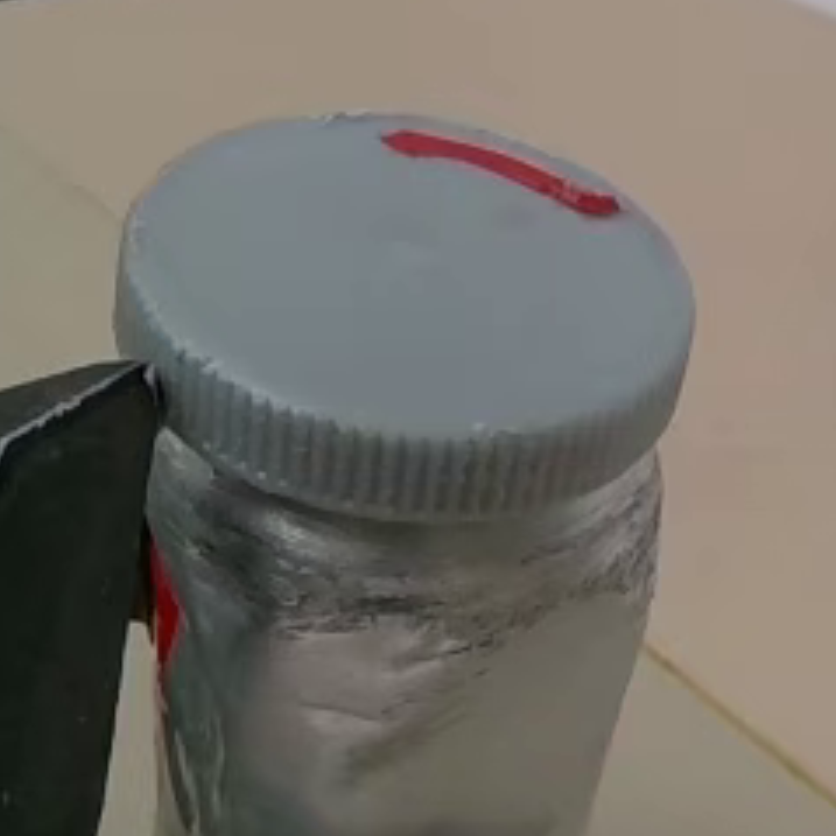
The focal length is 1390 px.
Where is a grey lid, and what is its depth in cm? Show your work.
Pixel: (386, 334)
Edges: (117, 316), (690, 316)
Size in the image = 690 − 117 = 573 px
Actual size ≈ 4.2 cm
Distance from the camera = focal length × actual size / size in the image = 1390 × 4.2 / 573 = 10.2 cm
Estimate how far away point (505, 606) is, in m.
0.102
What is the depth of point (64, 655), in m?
0.077
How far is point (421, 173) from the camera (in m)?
0.118
